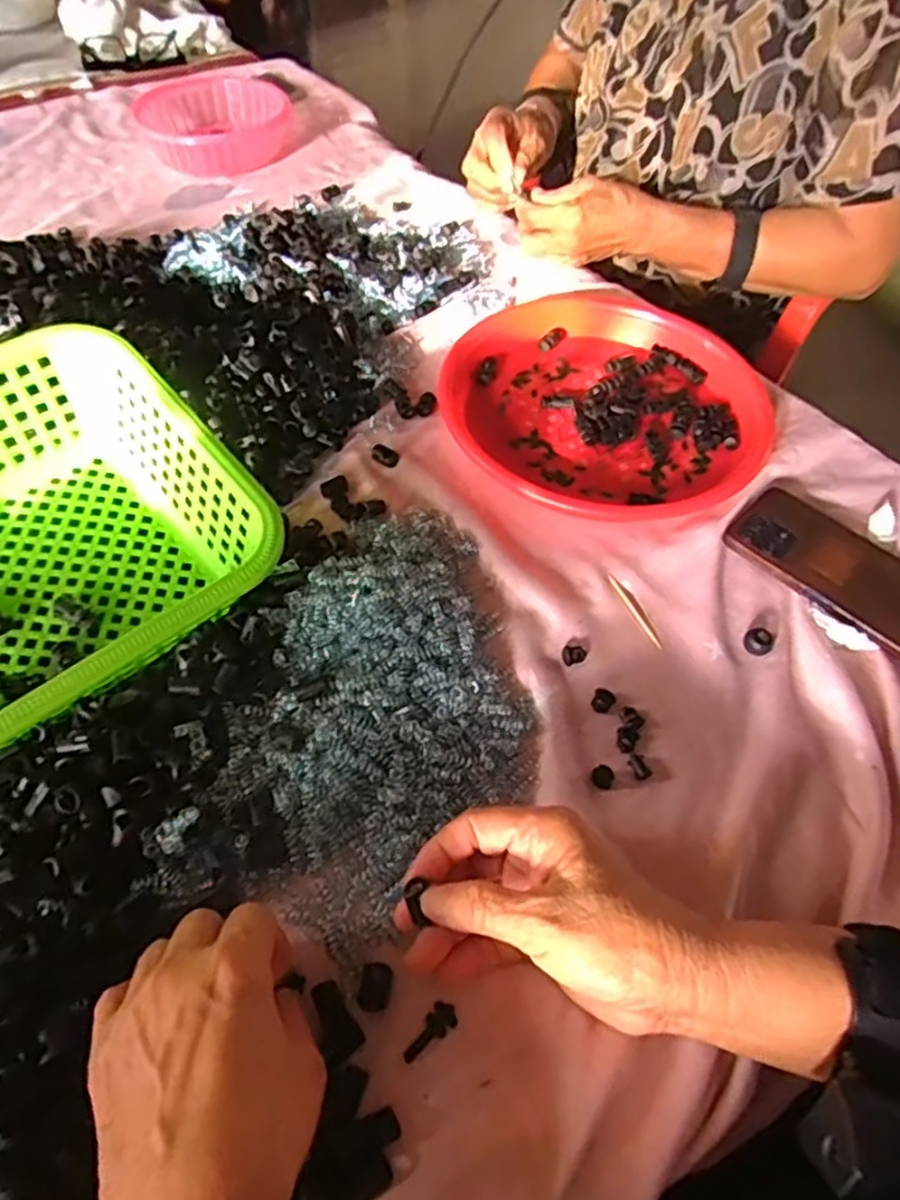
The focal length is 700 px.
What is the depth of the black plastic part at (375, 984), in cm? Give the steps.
Opposite edges: (380, 962), (369, 1013)
True size ≈ 2.5 cm
Apparent size = √((380 − 369)² + (1013 − 962)²) = 52 px
Depth = focal length × true size / apparent size = 700 × 2.5 / 52 = 33.7 cm
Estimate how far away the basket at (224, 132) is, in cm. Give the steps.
Opposite edges: (134, 122), (296, 122)
True size ≈ 18.9 cm
Apparent size = 296 − 134 = 162 px
Depth = focal length × true size / apparent size = 700 × 18.9 / 162 = 81.7 cm
